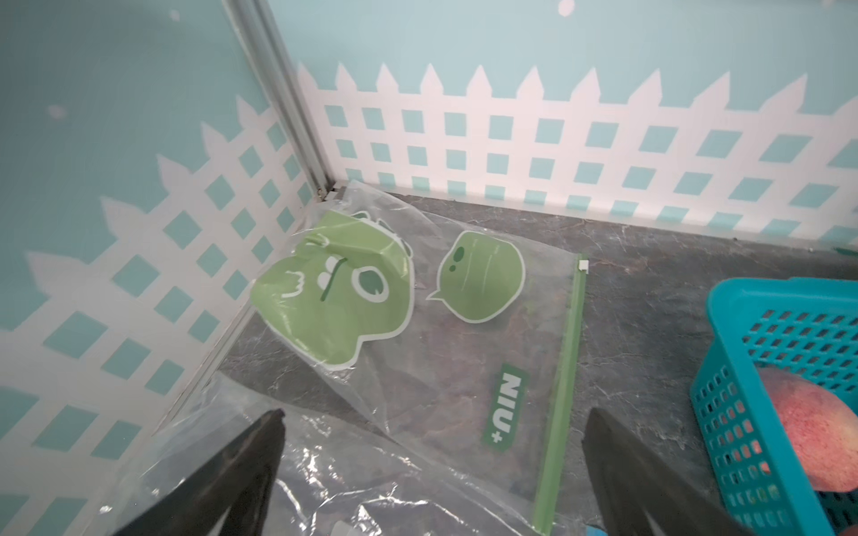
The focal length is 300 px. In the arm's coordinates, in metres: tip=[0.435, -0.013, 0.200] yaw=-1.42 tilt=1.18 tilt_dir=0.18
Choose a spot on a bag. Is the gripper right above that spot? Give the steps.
Bag: pixel (427, 309)
Going straight down, the gripper lands at: (452, 492)
Offset right in the picture ~ -0.021 m
Offset up in the picture ~ 0.157 m
Picture right, in the arm's axes = (cos(yaw), sin(yaw)) = (cos(-1.42), sin(-1.42)) = (0.150, -0.989)
Picture up, in the arm's axes = (-sin(yaw), cos(yaw)) = (0.989, 0.150)
Move = offset right * picture right + offset up * picture up = -0.021 * (0.150, -0.989) + 0.157 * (0.989, 0.150) = (0.152, 0.044) m
Target = tip + move = (0.435, -0.013) + (0.152, 0.044) = (0.587, 0.031) m
Distance to move = sqrt(0.152**2 + 0.044**2) = 0.158 m
Lined up (within 0.02 m)? 0.158 >= 0.02, so no
